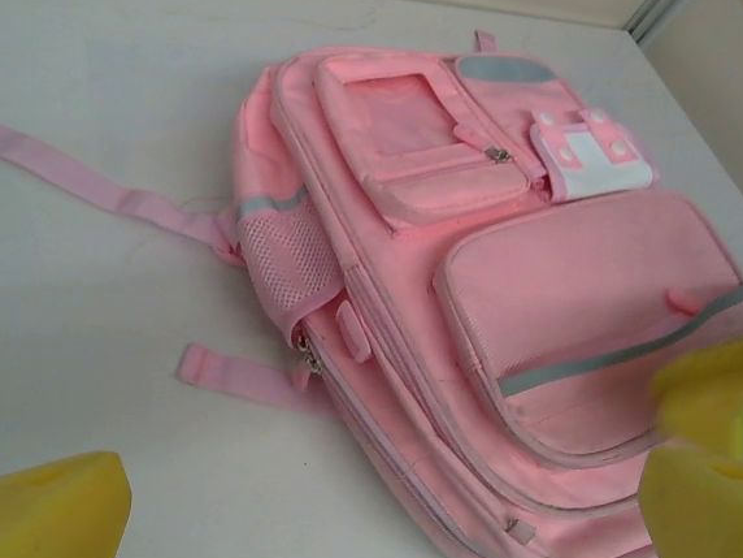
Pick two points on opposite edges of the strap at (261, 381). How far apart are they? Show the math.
True size ≈ 2.4 cm
Edges: (256, 400), (266, 365)
Apparent size = sqrt((266 - 256)^2 + (400 - 365)^2) = 36 px
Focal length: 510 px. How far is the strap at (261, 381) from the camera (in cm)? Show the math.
Depth = focal length * true size / apparent size = 510 * 2.4 / 36 = 34.0 cm
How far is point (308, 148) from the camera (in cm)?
33.4
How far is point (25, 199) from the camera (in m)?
0.352
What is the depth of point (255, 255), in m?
0.325
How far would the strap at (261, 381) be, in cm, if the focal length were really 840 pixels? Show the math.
Depth = focal length * true size / apparent size = 840 * 2.4 / 36 = 56.0 cm
